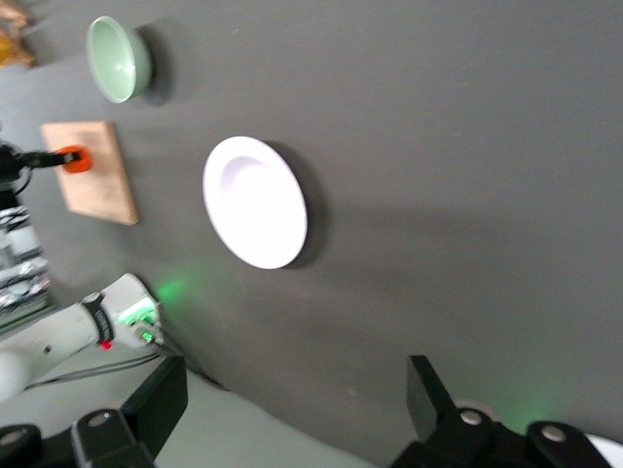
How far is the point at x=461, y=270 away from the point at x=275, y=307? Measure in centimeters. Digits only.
36.3
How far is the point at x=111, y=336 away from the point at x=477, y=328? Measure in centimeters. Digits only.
87.2
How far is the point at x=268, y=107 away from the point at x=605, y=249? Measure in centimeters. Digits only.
45.1
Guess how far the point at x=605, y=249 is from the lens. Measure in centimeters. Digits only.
37.3
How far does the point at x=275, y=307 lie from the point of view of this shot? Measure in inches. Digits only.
27.9
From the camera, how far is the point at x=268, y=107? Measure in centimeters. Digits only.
55.6
